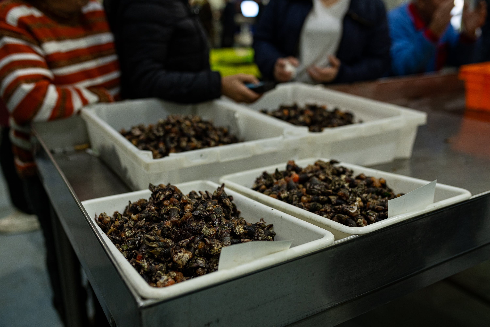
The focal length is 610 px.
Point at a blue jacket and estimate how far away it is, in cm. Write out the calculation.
Pixel: (423, 44)
Endpoints: (390, 32), (471, 60)
Span in the image = √((471 - 390)² + (60 - 32)²) = 86 px
True span ≈ 36.0 cm
Depth = focal length · true span / span in the image = 610 · 36.0 / 86 = 255.3 cm
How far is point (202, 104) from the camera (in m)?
1.855
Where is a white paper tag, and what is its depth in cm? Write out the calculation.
Pixel: (250, 252)
Endpoints: (219, 260), (292, 240)
Span in the image = √((292 - 219)² + (260 - 240)²) = 76 px
True span ≈ 13.5 cm
Depth = focal length · true span / span in the image = 610 · 13.5 / 76 = 108.4 cm
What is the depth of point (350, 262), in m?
1.179
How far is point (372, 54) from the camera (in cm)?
230.5
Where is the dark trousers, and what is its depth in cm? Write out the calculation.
Pixel: (46, 227)
Endpoints: (33, 177), (63, 318)
Span in the image = √((63 - 33)² + (318 - 177)²) = 144 px
True span ≈ 43.4 cm
Depth = focal length · true span / span in the image = 610 · 43.4 / 144 = 183.8 cm
